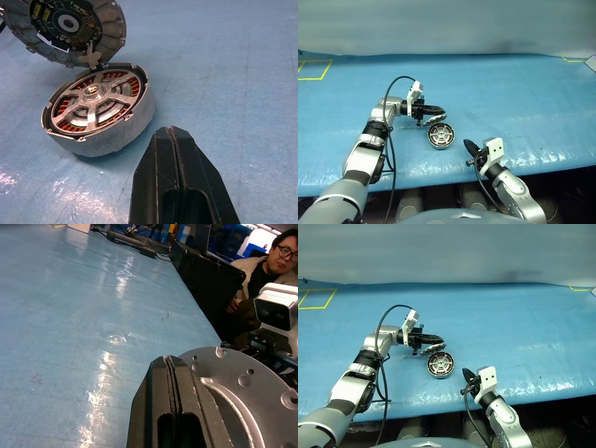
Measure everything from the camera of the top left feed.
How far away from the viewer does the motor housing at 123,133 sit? 5.3 inches
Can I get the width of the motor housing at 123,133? 3.5 inches
